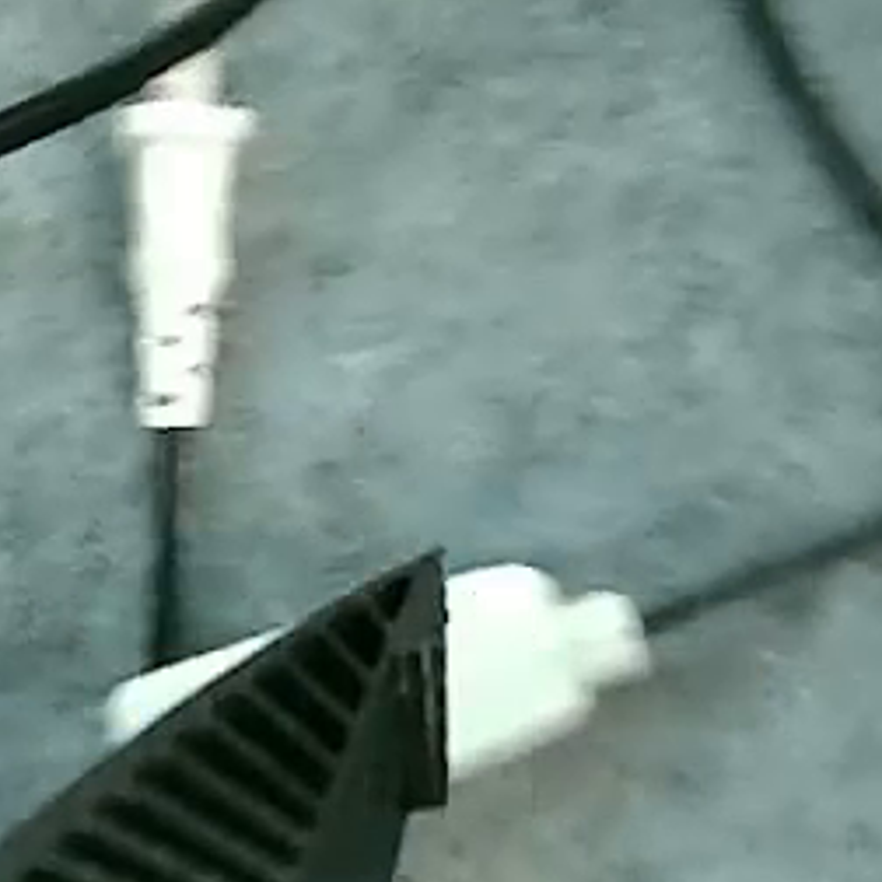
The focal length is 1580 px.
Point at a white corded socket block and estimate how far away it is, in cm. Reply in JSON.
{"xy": [537, 652], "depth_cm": 16.8}
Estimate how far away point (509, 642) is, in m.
0.17
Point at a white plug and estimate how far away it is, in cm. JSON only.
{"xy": [176, 127], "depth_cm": 18.6}
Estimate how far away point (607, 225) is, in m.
0.20
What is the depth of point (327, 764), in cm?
10.7
